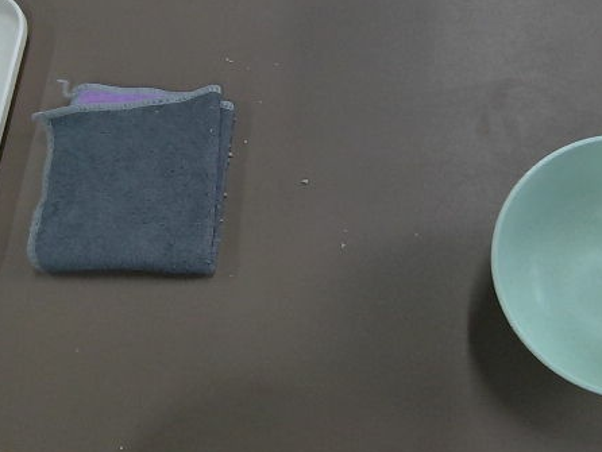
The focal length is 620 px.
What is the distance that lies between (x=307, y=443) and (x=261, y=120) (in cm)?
20.8

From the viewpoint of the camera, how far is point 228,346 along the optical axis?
384mm

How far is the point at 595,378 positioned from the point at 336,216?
0.174m

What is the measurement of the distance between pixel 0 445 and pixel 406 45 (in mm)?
364

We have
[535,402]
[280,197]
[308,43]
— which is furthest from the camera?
[308,43]

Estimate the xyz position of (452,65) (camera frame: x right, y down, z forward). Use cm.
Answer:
(9.9, -10.5, 40.5)

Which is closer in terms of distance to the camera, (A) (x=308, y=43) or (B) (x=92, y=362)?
(B) (x=92, y=362)

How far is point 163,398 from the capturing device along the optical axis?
384 mm

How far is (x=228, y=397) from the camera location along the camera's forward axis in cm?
37.6

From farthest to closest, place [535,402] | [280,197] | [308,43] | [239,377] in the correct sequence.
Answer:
1. [308,43]
2. [280,197]
3. [239,377]
4. [535,402]

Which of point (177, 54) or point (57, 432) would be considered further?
point (177, 54)

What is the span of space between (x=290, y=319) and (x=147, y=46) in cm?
22.3

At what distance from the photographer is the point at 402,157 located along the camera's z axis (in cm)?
39.4

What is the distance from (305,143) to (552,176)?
0.158 m

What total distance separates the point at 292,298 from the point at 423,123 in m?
0.140

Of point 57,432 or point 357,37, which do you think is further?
point 357,37

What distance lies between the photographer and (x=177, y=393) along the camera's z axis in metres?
0.383

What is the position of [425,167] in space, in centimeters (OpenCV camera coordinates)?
(7.9, -3.7, 39.0)

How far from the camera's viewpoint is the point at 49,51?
1.536 feet

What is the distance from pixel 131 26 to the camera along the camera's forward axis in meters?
0.460

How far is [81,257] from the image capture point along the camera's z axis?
404 millimetres

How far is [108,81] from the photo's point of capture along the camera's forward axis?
17.77 inches

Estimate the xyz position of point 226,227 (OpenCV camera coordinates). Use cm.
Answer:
(-4.8, 0.1, 40.5)
